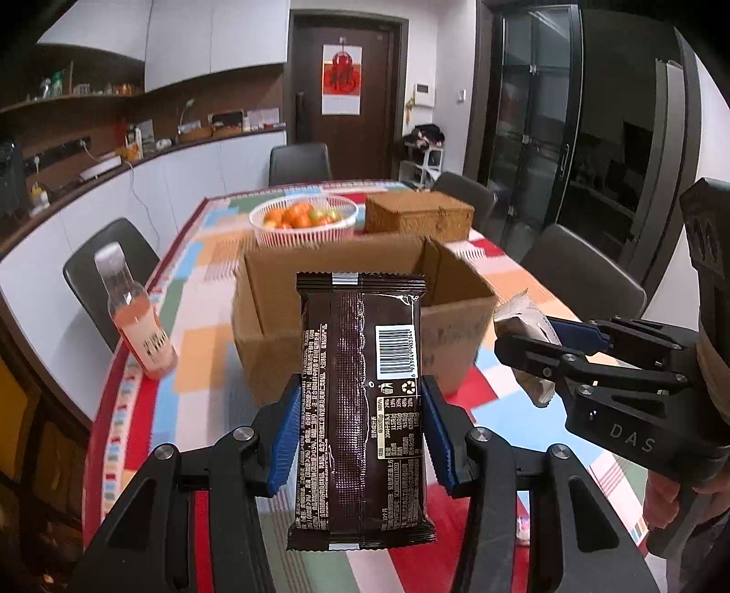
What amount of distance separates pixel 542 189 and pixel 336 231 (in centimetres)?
143.5

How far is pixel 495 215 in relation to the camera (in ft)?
5.788

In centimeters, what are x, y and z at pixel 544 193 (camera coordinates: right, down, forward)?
(106.6, -68.1, 128.0)

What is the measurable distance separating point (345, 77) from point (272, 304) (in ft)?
7.861

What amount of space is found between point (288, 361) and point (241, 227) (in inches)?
25.91

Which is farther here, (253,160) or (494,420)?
(253,160)

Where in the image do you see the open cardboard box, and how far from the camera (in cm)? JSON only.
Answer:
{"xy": [272, 352], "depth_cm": 19.7}

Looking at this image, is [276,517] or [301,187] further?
[301,187]

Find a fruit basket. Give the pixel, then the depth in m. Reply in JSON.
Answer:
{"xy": [304, 221], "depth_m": 0.557}

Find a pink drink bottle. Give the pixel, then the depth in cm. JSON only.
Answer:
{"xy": [137, 319], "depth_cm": 26.5}

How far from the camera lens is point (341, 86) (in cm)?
179.2

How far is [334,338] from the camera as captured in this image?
0.389ft

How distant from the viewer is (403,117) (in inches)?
76.90

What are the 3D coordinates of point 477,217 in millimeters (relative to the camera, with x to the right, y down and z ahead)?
(365, -291, 797)

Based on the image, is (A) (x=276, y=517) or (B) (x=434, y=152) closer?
(A) (x=276, y=517)

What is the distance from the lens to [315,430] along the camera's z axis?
0.332 feet

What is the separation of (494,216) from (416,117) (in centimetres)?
112.2

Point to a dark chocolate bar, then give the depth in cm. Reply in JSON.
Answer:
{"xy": [361, 406], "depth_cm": 10.7}

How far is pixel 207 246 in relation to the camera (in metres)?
0.636

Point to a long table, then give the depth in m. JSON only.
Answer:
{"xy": [192, 292], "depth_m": 0.477}

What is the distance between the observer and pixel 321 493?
90mm

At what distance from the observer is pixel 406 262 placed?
35.8 centimetres
